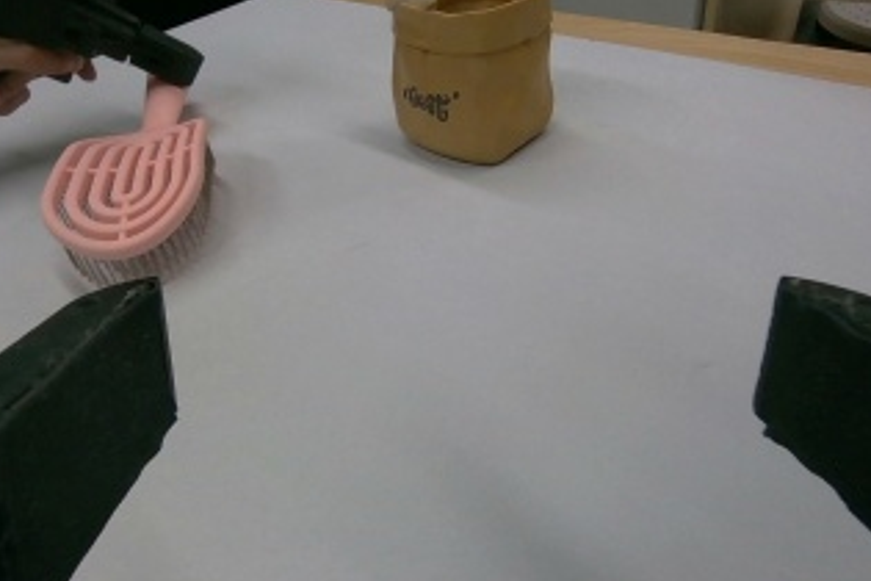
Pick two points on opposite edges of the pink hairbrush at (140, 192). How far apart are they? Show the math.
Real size: about 8.5 cm
Edge pixels: (69, 254), (205, 137)
Size in the image = sqrt((205 - 69)^2 + (254 - 137)^2) = 179 px
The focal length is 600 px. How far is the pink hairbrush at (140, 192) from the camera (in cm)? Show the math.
Depth = focal length * real size / size in the image = 600 * 8.5 / 179 = 28.5 cm
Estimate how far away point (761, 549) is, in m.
0.145
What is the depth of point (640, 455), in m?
0.170
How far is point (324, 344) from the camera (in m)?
0.224
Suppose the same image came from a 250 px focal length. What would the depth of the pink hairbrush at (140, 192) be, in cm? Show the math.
Depth = focal length * real size / size in the image = 250 * 8.5 / 179 = 11.9 cm
